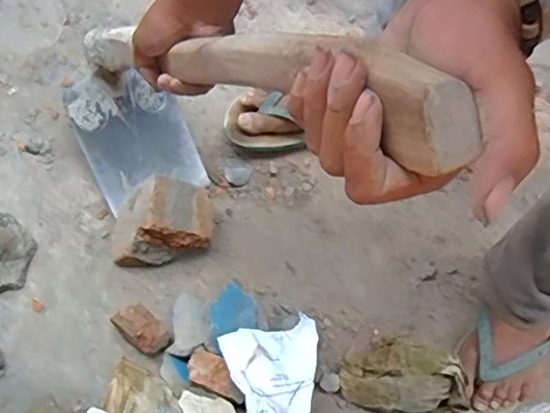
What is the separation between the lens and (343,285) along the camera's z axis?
2.961 ft

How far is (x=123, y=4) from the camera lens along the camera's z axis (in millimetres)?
1104

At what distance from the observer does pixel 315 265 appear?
2.976ft

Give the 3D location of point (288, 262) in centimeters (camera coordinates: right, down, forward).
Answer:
(1.8, 8.4, 89.7)

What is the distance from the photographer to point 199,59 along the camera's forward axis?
1.563 feet

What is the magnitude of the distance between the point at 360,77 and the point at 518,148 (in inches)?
3.01

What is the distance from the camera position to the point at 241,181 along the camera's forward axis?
974mm

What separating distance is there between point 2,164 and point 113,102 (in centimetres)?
20.3

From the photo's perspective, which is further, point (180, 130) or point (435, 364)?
point (180, 130)

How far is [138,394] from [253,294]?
0.680ft

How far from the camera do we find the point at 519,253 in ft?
2.64

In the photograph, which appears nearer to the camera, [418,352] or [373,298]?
[418,352]

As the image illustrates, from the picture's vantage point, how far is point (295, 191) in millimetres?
973

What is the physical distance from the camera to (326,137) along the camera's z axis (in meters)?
0.30

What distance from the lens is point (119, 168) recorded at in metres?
0.90

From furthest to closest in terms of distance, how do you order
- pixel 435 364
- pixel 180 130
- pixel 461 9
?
1. pixel 180 130
2. pixel 435 364
3. pixel 461 9

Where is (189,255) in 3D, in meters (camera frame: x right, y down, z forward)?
(-0.129, 0.074, 0.881)

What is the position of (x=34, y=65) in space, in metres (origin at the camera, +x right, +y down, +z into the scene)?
(-0.418, -0.242, 1.028)

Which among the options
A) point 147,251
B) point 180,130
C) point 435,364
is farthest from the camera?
point 180,130

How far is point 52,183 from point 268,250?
1.152 feet

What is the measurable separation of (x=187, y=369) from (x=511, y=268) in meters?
0.44

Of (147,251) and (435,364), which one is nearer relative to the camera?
(435,364)

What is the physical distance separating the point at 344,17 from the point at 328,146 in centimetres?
86.7
